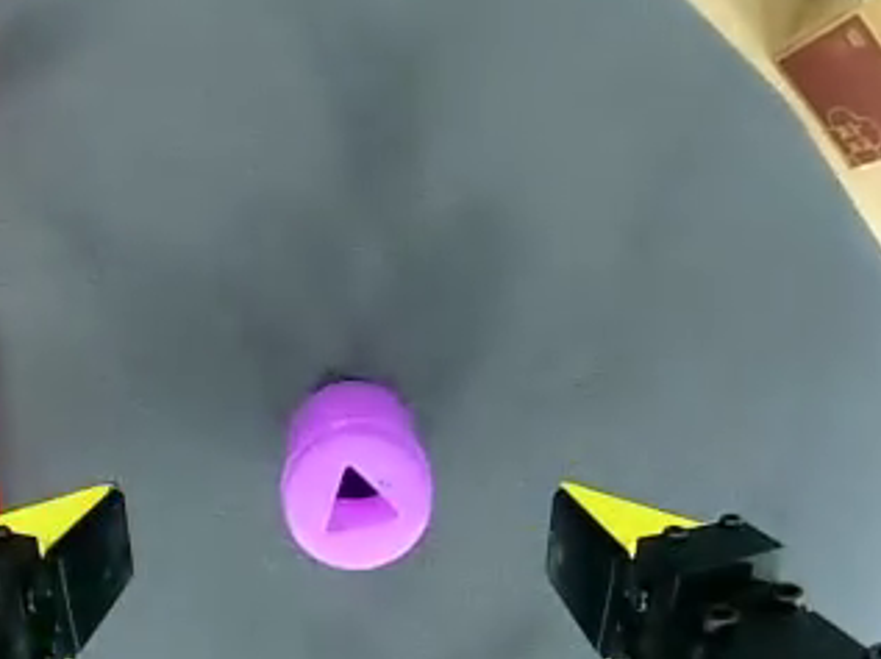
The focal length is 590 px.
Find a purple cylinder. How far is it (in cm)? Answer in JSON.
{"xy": [357, 487], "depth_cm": 11.9}
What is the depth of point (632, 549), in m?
0.075
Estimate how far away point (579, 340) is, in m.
0.166
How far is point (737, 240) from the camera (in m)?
0.168
